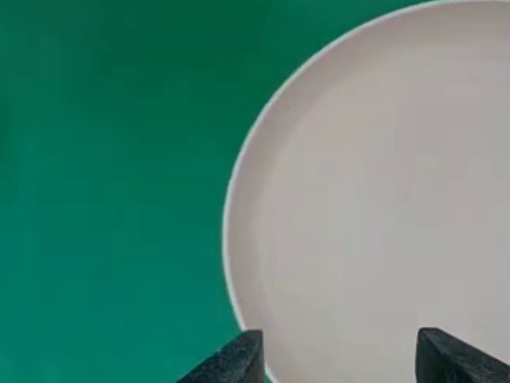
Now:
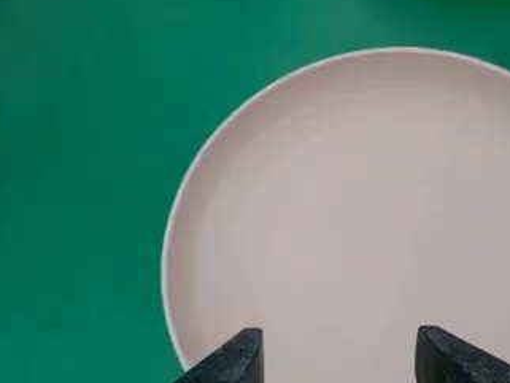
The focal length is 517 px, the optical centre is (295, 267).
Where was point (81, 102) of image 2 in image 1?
[120, 64]
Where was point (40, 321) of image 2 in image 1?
[90, 299]
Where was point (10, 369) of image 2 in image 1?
[62, 348]
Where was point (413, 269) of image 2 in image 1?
[491, 240]
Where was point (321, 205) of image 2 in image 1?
[388, 173]
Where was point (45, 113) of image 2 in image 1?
[81, 77]
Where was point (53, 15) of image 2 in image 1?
out of view
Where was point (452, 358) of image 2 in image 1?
on the gripper
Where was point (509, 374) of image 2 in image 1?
on the gripper
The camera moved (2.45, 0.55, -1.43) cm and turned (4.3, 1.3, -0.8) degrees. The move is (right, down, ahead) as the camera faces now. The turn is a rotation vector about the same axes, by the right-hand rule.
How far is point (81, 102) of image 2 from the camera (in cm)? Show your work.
Same point in image 1: (120, 64)
Lens distortion: small
With the camera's turn undone = (120, 64) rotated by (-4.3, -1.3, 0.8) degrees = (114, 104)
Parallax in x = 114 − 81 = 33 px
Pixels from centre = 114 − 295 = -181 px
Depth = (focal length × move right − pixels from centre × move ahead) ÷ parallax = (517 × 2.45 − (-181) × (-1.43)) ÷ 33 = (1266.65 − 258.83) ÷ 33 = 1007.82 ÷ 33 = 30.5 cm
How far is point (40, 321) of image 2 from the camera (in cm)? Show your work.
Same point in image 1: (90, 299)
Lens distortion: small
With the camera's turn undone = (90, 299) rotated by (-4.3, -1.3, 0.8) degrees = (74, 336)
Parallax in x = 74 − 40 = 34 px
Pixels from centre = 74 − 295 = -221 px
Depth = (focal length × move right − pixels from centre × move ahead) ÷ parallax = (517 × 2.45 − (-221) × (-1.43)) ÷ 34 = (1266.65 − 316.03) ÷ 34 = 950.62 ÷ 34 = 28.0 cm
